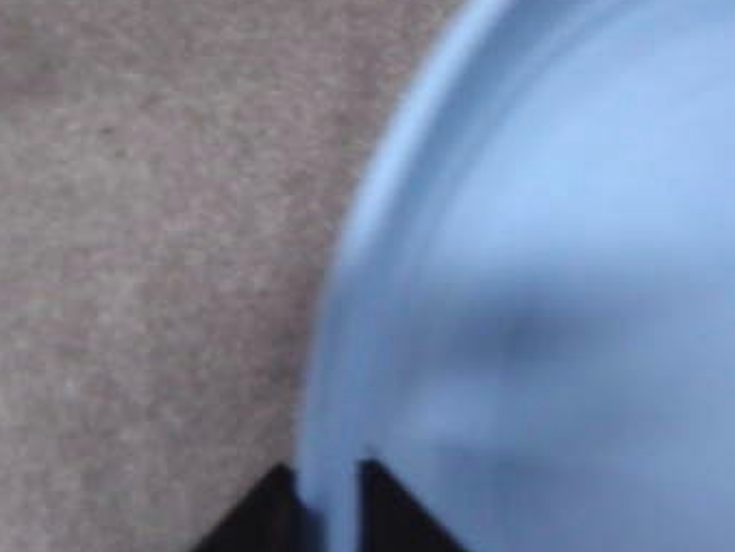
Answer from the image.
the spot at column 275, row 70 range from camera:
15.4 cm
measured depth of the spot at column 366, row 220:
15.3 cm
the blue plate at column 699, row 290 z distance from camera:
17.0 cm
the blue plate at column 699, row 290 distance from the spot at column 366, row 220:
6.0 cm
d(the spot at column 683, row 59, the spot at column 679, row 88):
0.5 cm
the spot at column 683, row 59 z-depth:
16.5 cm
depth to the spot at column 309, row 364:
15.6 cm
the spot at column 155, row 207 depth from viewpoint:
15.0 cm
